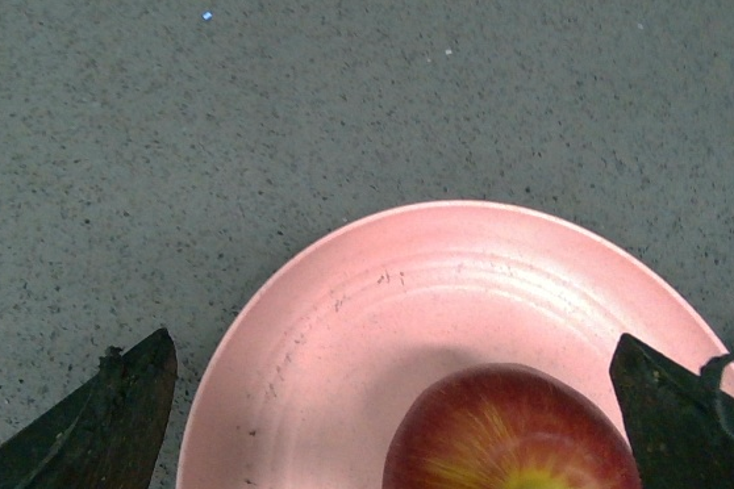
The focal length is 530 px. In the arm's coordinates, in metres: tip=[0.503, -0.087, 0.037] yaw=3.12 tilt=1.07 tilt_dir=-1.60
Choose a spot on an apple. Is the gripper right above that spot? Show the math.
Apple: at (507, 469)
Spot straight below the gripper: (355, 462)
Error right in the image ≈ 0.037 m
Error up in the image ≈ -0.013 m
Image right, in the arm's axes = (cos(yaw), sin(yaw)) = (cos(3.12), sin(3.12)) = (-1.000, 0.022)
Image up, in the arm's axes = (-sin(yaw), cos(yaw)) = (-0.022, -1.000)
Move = error right · image right + error up · image up = 0.037 · (-1.000, 0.022) + (-0.013) · (-0.022, -1.000) = (-0.037, 0.014) m
Goal = tip + move = (0.503, -0.087) + (-0.037, 0.014) = (0.466, -0.073) m
Length of the move = √((-0.037)² + 0.014²) = 0.040 m
Lined up (within 0.02 m)? 0.040 ≥ 0.02, so no
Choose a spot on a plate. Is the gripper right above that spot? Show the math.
Plate: at (422, 292)
Spot straight below the gripper: (355, 462)
Error right in the image ≈ 0.029 m
Error up in the image ≈ 0.069 m
Image right, in the arm's axes = (cos(yaw), sin(yaw)) = (cos(3.12), sin(3.12)) = (-1.000, 0.022)
Image up, in the arm's axes = (-sin(yaw), cos(yaw)) = (-0.022, -1.000)
Move = error right · image right + error up · image up = 0.029 · (-1.000, 0.022) + 0.069 · (-0.022, -1.000) = (-0.031, -0.068) m
Goal = tip + move = (0.503, -0.087) + (-0.031, -0.068) = (0.472, -0.155) m
Length of the move = √((-0.031)² + (-0.068)²) = 0.075 m
Lined up (within 0.02 m)? 0.075 ≥ 0.02, so no
